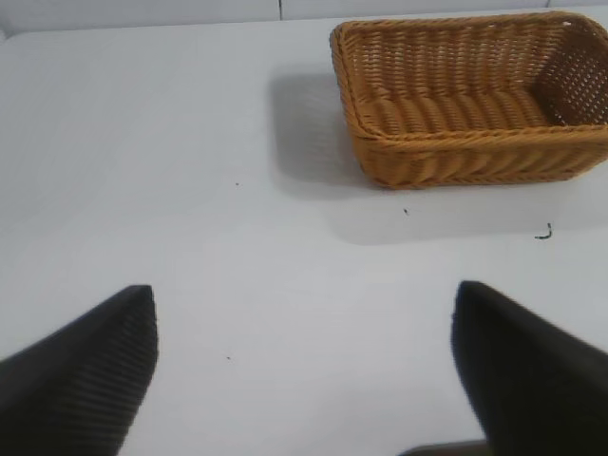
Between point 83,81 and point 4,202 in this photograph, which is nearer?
point 4,202

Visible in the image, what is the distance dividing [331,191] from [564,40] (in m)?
0.28

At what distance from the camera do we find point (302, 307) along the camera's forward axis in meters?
0.37

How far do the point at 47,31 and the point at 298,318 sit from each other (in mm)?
479

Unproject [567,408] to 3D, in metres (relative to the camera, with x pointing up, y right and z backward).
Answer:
(-0.030, 0.040, -0.076)

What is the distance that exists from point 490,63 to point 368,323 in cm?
30.9

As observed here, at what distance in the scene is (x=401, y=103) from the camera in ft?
1.66

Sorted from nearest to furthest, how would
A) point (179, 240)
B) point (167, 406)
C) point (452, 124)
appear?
1. point (167, 406)
2. point (179, 240)
3. point (452, 124)

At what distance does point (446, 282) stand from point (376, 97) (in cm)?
21.6

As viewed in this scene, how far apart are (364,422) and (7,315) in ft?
0.87

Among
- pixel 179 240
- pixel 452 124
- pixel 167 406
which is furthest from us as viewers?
pixel 452 124

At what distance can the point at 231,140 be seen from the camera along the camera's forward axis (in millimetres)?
476

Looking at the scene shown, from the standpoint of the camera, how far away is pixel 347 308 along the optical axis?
369mm

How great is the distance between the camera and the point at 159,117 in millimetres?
492

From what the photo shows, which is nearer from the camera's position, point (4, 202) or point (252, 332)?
point (252, 332)

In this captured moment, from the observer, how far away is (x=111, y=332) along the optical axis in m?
0.10

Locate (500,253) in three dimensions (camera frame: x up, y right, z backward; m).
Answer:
(-0.031, 0.156, -0.405)

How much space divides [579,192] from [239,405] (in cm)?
34.8

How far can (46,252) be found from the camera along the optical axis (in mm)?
390

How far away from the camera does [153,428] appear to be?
12.40 inches

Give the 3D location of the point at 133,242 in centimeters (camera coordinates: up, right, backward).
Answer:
(-2.2, -14.3, -39.8)

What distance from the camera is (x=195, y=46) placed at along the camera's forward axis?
572mm

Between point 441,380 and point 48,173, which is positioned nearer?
point 441,380
